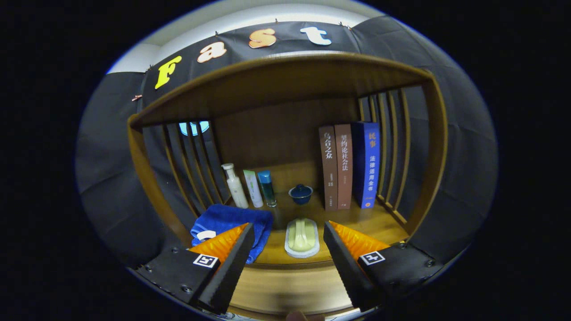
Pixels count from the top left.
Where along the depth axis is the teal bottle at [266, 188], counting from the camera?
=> 444 millimetres
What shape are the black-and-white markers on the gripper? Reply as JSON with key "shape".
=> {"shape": "square"}
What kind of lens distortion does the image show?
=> Strong fisheye distortion
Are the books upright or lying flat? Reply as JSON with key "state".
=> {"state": "upright"}
